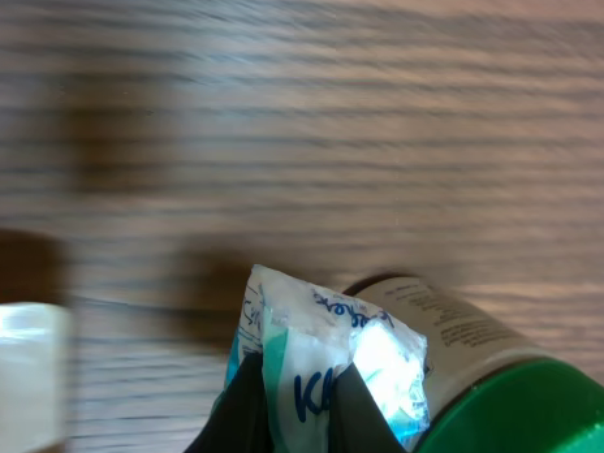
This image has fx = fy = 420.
camera range to the point at <477, 39>: 15.2 centimetres.
measured depth of the point at <587, 202>: 19.5 centimetres.
closer to camera (the point at <8, 83> vs the point at <336, 158>): The point at <8, 83>.
viewer distance to the point at <14, 353>: 10.8 centimetres.
the point at <343, 152> z distance from camera: 14.5 centimetres.
the point at <544, 20> distance to camera: 16.0 centimetres.
3D distance between the point at <343, 152> and the point at <544, 20>: 9.6 centimetres.
